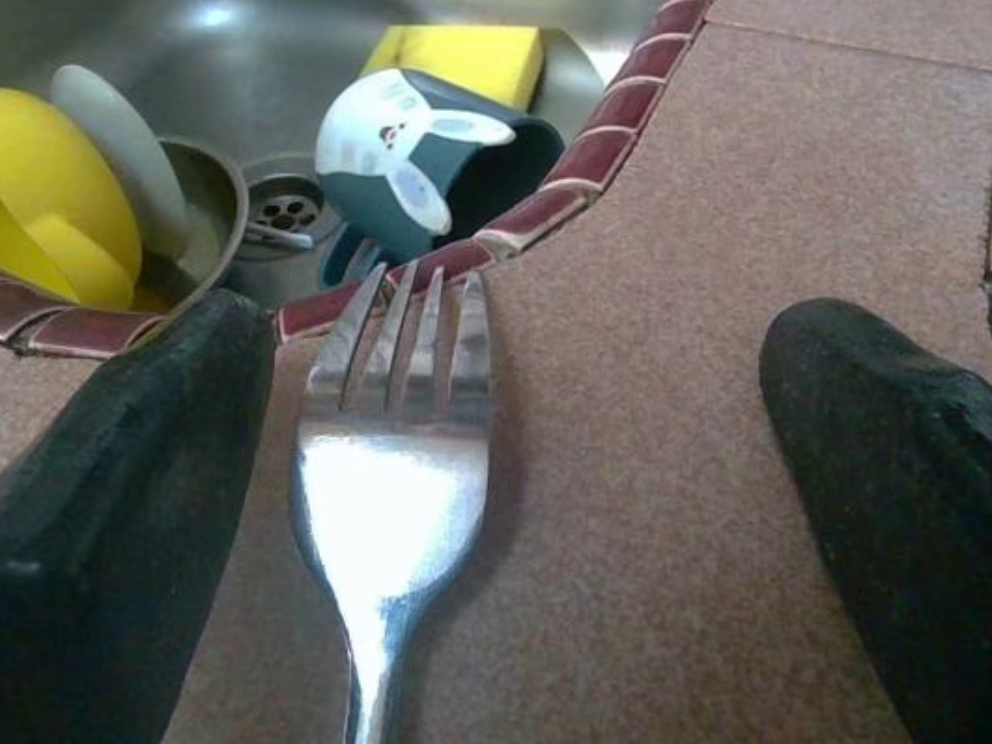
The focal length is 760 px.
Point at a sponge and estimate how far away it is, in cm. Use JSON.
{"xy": [496, 62], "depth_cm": 39.0}
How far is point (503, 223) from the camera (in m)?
0.14
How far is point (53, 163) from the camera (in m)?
0.28
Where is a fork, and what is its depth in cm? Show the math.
Location: (387, 486)
Endpoints: (293, 499), (483, 509)
Apparent size = √((483 − 293)² + (509 − 499)²) = 190 px
Actual size ≈ 2.2 cm
Distance = focal length × actual size / apparent size = 760 × 2.2 / 190 = 8.8 cm
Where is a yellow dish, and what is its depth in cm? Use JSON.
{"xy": [10, 178], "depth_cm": 26.3}
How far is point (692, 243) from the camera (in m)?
0.12
